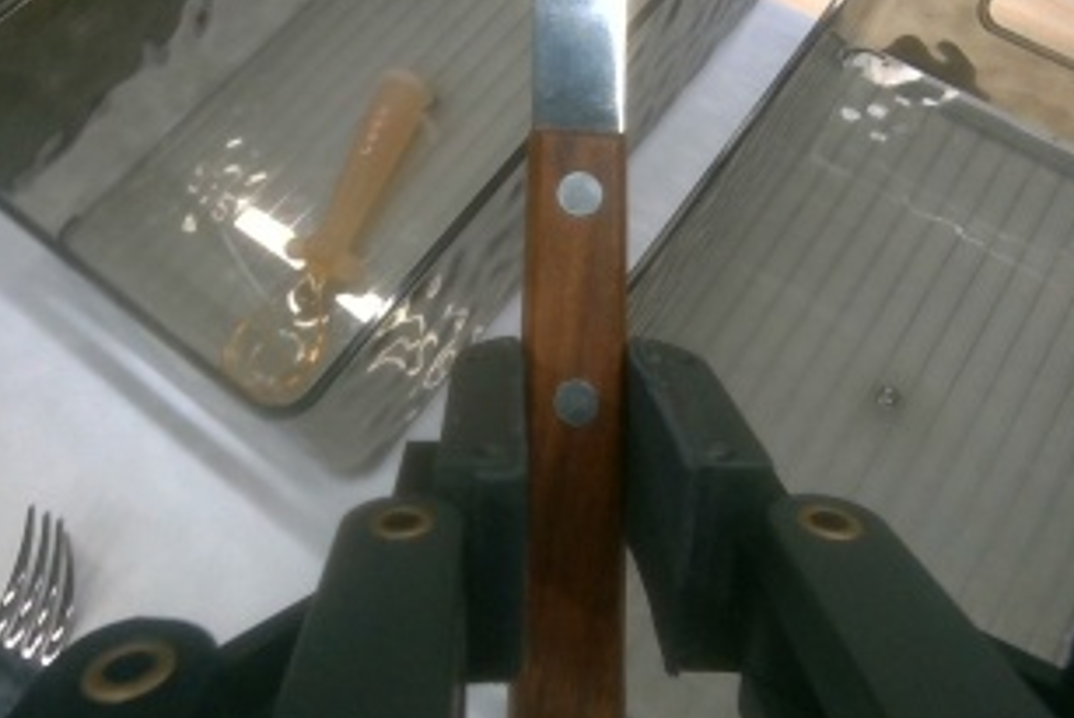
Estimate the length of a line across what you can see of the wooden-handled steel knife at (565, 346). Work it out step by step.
True size ≈ 1.1 cm
Opposite edges: (525, 346), (623, 347)
Size in pixels = √((623 − 525)² + (347 − 346)²) = 98 px
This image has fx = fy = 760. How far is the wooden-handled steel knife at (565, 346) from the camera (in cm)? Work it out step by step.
Depth = focal length × true size / size in pixels = 760 × 1.1 / 98 = 8.5 cm
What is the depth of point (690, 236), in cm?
21.2
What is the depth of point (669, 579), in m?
0.07
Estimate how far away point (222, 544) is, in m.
0.23
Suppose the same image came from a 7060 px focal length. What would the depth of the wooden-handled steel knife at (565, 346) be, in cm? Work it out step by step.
Depth = focal length × true size / size in pixels = 7060 × 1.1 / 98 = 79.2 cm
